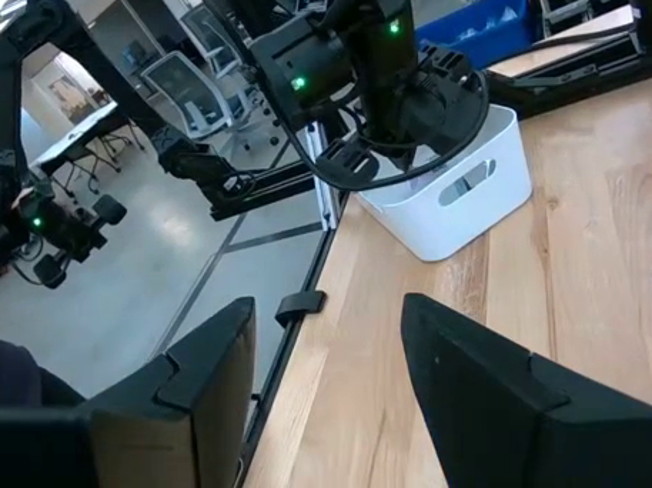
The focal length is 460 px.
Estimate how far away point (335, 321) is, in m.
0.45
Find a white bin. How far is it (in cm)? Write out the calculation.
Pixel: (444, 207)
Edges: (393, 232), (521, 147)
Apparent span = √((521 − 393)² + (232 − 147)²) = 154 px
True span ≈ 12.8 cm
Distance = focal length × true span ÷ apparent span = 460 × 12.8 ÷ 154 = 38.2 cm
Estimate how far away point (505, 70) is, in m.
0.59
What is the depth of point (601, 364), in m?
0.28
